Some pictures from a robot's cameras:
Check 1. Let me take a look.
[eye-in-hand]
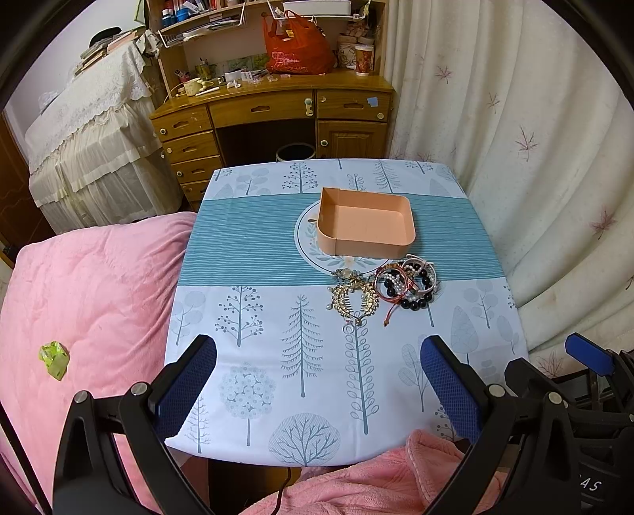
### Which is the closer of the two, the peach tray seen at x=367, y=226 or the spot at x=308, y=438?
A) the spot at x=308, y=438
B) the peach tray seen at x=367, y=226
A)

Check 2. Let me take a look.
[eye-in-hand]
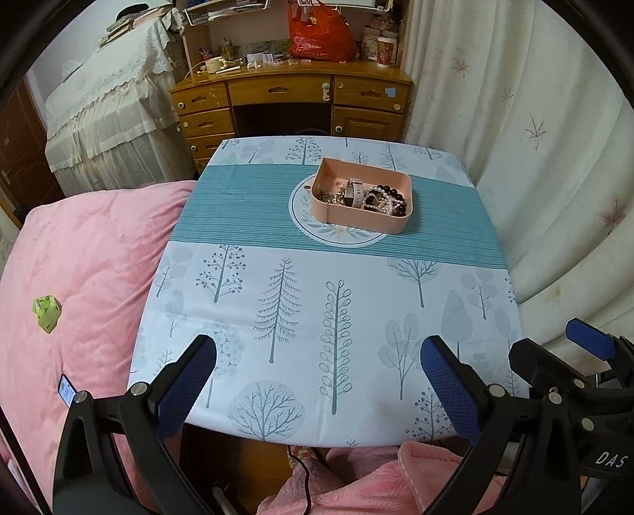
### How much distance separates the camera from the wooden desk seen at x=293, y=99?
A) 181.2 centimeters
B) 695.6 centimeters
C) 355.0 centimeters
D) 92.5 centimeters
D)

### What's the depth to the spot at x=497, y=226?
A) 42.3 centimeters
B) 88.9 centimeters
A)

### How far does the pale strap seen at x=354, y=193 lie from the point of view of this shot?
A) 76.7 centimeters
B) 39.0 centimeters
B)

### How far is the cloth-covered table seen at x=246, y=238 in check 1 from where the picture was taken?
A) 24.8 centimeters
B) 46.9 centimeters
B)

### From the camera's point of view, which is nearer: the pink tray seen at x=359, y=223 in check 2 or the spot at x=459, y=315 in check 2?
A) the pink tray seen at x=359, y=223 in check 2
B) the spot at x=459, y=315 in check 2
B)

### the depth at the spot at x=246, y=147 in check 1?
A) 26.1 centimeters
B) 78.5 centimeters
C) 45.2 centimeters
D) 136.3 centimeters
D)

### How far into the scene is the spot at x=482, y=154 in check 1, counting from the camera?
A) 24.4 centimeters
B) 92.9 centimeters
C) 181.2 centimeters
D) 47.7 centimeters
D)

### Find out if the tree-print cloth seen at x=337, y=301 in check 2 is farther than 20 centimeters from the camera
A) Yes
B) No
A)

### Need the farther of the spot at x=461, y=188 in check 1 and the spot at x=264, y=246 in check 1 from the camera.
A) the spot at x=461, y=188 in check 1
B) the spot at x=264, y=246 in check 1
A)

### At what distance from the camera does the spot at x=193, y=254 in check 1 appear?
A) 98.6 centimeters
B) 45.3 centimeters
B)

